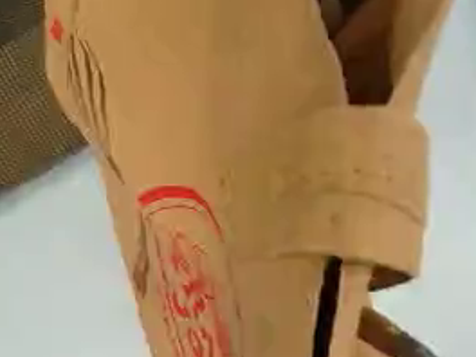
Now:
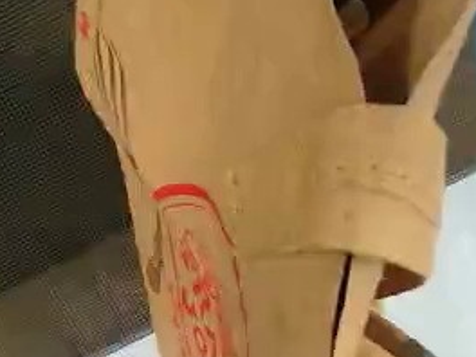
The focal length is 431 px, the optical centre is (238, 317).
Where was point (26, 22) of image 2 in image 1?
out of view
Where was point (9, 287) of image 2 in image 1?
out of view
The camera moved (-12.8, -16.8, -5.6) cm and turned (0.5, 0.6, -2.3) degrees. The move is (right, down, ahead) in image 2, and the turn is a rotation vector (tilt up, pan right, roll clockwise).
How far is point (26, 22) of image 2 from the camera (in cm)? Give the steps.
In image 1: out of view, so can't triangulate
Estimated depth: about 41.9 cm
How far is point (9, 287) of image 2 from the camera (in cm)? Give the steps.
In image 1: out of view, so can't triangulate
Estimated depth: about 48.4 cm
